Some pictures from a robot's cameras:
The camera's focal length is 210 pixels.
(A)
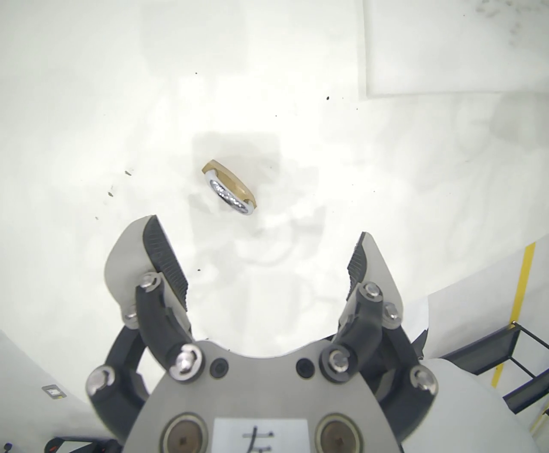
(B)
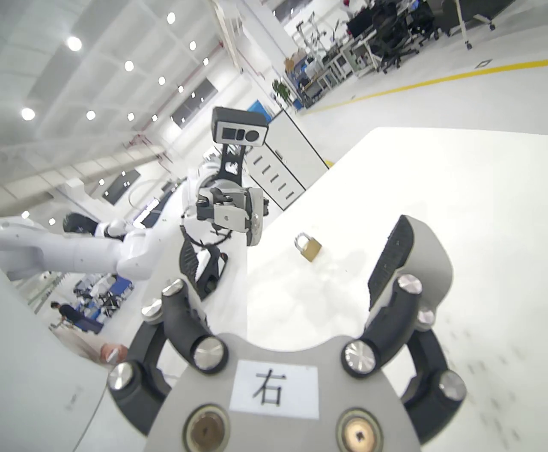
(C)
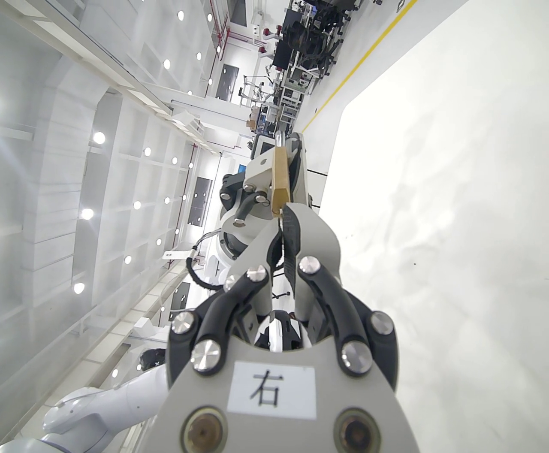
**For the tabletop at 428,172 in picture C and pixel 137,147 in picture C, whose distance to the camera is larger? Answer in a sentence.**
Given the tabletop at 428,172 in picture C and pixel 137,147 in picture C, the farther one from the lens is pixel 137,147 in picture C.

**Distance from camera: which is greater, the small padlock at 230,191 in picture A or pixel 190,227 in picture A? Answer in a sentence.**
Given the small padlock at 230,191 in picture A and pixel 190,227 in picture A, the farther one from the lens is pixel 190,227 in picture A.

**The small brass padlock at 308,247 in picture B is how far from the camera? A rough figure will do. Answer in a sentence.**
The small brass padlock at 308,247 in picture B appears at a camera distance of 433 mm.

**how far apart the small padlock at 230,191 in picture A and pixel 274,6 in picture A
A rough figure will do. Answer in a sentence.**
The segment joining the small padlock at 230,191 in picture A and pixel 274,6 in picture A has a length of 131 mm.

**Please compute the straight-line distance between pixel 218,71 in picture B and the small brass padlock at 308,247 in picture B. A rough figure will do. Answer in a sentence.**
As the crow flies, pixel 218,71 in picture B to the small brass padlock at 308,247 in picture B is 7030 mm.

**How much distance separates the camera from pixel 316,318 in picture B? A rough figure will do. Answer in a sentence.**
The camera's distance to pixel 316,318 in picture B comes out to 330 mm.

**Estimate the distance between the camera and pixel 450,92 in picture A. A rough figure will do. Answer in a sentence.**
Measured from the camera, pixel 450,92 in picture A is 166 mm away.

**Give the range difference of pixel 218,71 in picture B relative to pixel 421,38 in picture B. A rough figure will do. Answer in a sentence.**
Seen from the camera, pixel 218,71 in picture B lies further off than pixel 421,38 in picture B by about 2043 mm.

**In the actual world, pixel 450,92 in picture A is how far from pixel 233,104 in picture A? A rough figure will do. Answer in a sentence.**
The straight-line distance between pixel 450,92 in picture A and pixel 233,104 in picture A is 189 mm.

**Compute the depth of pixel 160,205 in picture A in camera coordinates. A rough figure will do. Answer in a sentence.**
The distance between the lens and pixel 160,205 in picture A is 171 mm.

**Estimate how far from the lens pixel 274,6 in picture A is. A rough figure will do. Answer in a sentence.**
The camera is separated from pixel 274,6 in picture A by 131 mm.

